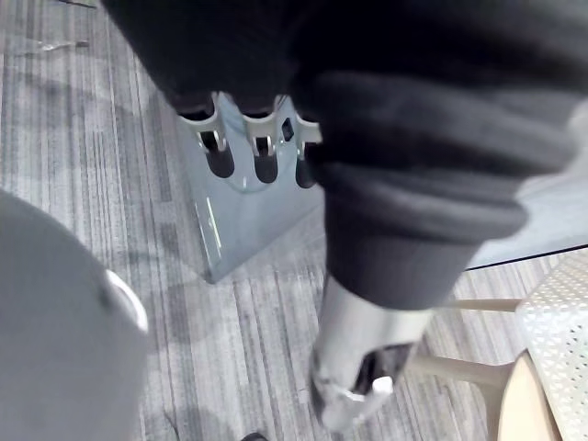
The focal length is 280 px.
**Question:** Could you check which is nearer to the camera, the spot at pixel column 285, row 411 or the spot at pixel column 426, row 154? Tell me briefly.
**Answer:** Closer: the spot at pixel column 426, row 154

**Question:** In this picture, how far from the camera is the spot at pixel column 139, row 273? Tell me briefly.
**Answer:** About 54.1 cm.

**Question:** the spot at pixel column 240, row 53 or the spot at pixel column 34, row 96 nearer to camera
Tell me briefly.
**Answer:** That's the spot at pixel column 240, row 53.

